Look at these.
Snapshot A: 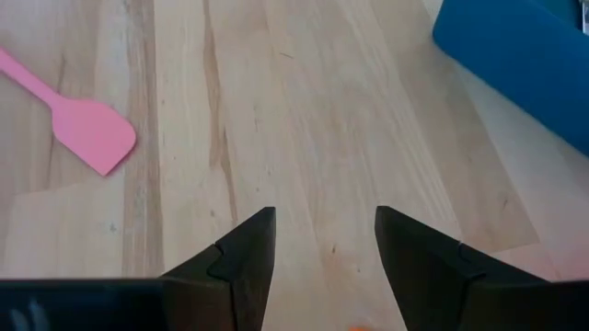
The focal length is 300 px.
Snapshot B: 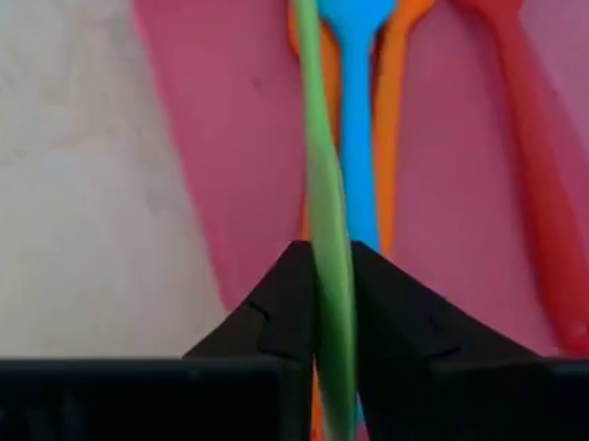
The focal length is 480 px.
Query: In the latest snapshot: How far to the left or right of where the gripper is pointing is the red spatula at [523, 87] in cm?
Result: Right: 9.9cm
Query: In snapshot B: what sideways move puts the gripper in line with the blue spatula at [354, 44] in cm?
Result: Right: 1.9cm
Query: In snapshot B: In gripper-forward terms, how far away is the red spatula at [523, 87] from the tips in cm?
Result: Approximately 11.7cm
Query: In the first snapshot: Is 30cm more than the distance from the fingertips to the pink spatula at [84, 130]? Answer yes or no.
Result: Yes
